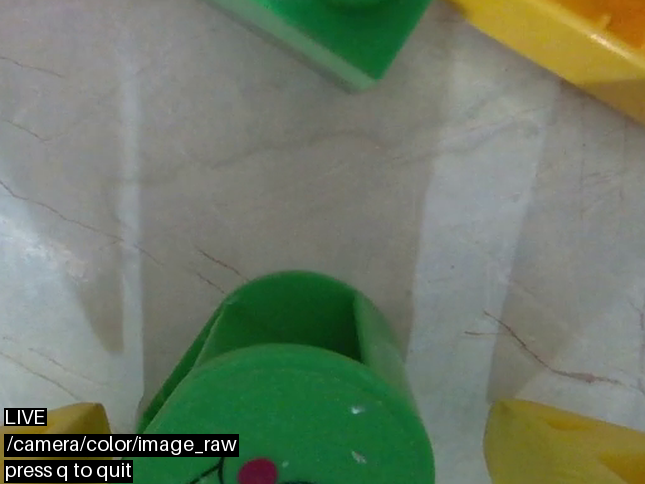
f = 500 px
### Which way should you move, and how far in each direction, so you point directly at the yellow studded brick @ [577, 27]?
right by 3.3 centimetres, up by 7.0 centimetres

